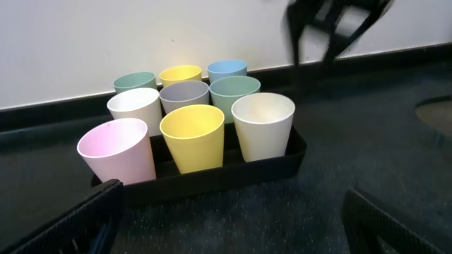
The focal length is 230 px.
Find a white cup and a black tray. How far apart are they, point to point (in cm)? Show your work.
White cup: pixel (264, 109), depth ~ 31.9 cm
Black tray: pixel (239, 173), depth ~ 28.3 cm
Offset across the image ~ 9.1 cm
Depth offset = 31.9 - 28.3 = 3.6 cm
Distance = sqrt(offset across the image**2 + depth offset**2) = sqrt(9.1**2 + 3.6**2) = 9.8 cm
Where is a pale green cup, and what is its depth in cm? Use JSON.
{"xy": [231, 87], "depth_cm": 39.5}
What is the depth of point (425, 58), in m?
0.566
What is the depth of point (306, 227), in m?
0.244
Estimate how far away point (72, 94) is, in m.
0.499
